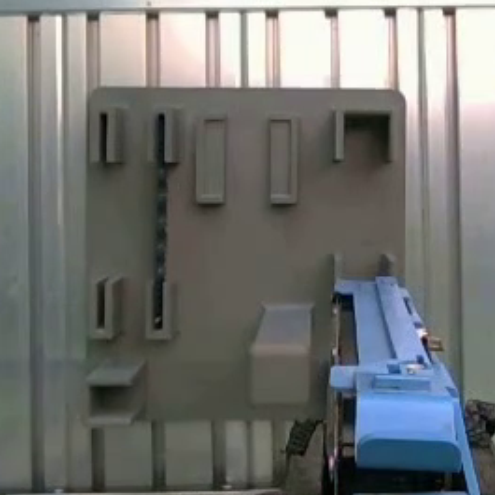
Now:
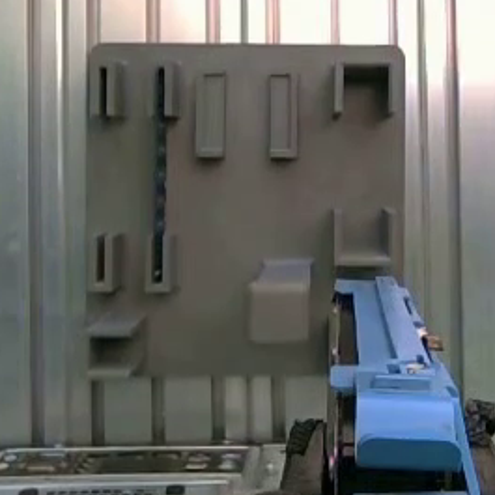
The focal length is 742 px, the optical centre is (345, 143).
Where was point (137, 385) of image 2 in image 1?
[137, 429]
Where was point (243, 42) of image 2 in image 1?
[244, 86]
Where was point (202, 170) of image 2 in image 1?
[202, 216]
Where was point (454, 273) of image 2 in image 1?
[455, 316]
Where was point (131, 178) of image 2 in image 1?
[131, 222]
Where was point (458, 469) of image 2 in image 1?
on the gripper
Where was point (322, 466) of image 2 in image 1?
on the gripper
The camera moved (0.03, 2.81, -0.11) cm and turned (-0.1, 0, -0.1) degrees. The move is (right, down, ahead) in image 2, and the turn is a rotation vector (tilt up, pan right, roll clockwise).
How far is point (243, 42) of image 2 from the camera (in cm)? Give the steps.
Match in image 1: (244, 86)
Lens distortion: small
Without the rotation = (244, 86) rotated by (0.1, 0, 0.1) degrees = (244, 85)
Parallax in y = 85 - 42 = 43 px
Pixels from centre = 85 - 143 = -58 px
Depth = (focal length * move down - pixels from centre * move ahead) / parallax = (742 * 2.81 - (-58) * (-0.11)) / 43 = (2085.02 - 6.38) / 43 = 2078.64 / 43 = 48.3 cm
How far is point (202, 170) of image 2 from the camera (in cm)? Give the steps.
Match in image 1: (202, 216)
Lens distortion: small
Without the rotation = (202, 216) rotated by (0.1, 0, 0.1) degrees = (202, 214)
Parallax in y = 214 - 170 = 44 px
Pixels from centre = 214 - 143 = 71 px
Depth = (focal length * move down - pixels from centre * move ahead) / parallax = (742 * 2.81 - 71 * (-0.11)) / 44 = (2085.02 - (-7.81)) / 44 = 2092.83 / 44 = 47.6 cm
